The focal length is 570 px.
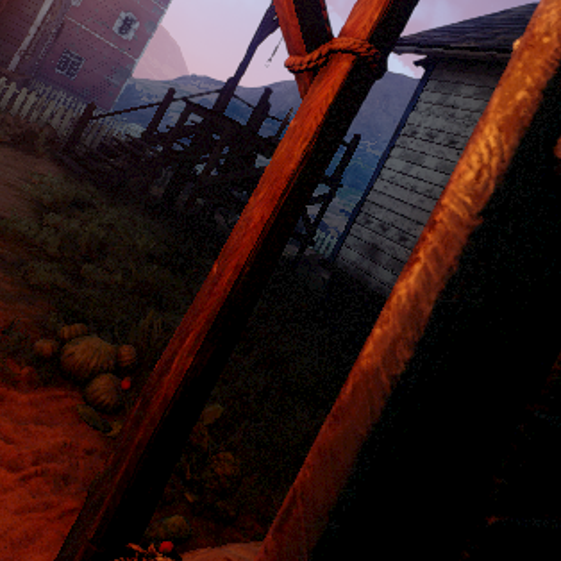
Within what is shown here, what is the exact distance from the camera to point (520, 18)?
9359 millimetres

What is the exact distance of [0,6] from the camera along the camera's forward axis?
18.2m

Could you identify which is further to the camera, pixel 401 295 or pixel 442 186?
pixel 442 186

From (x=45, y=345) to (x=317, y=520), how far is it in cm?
364

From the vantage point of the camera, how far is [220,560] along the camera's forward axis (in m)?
2.46

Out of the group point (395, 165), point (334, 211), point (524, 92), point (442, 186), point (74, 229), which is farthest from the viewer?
point (334, 211)

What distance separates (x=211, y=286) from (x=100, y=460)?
5.64 ft

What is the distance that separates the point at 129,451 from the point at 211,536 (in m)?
1.28

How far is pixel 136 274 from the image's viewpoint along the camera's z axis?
6215 millimetres

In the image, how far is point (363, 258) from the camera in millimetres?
9227

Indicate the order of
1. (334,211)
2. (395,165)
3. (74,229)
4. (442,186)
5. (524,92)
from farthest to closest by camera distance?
1. (334,211)
2. (395,165)
3. (442,186)
4. (74,229)
5. (524,92)

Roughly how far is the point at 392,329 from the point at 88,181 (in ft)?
36.7

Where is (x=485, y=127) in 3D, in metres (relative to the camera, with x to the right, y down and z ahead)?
(0.25, -0.19, 0.65)

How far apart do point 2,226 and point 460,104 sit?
6.43 metres

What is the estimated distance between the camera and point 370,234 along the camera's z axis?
9.26 m

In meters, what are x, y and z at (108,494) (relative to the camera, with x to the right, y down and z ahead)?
(-0.54, 0.68, 2.12)

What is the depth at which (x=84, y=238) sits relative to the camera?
698 cm

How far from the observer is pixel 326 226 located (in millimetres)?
31669

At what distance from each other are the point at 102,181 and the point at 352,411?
1190cm

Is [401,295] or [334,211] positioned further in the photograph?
[334,211]

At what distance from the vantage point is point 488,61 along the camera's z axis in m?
8.25

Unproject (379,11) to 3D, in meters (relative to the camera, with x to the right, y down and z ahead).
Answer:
(0.34, -0.93, 1.83)

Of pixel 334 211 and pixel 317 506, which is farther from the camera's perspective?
pixel 334 211
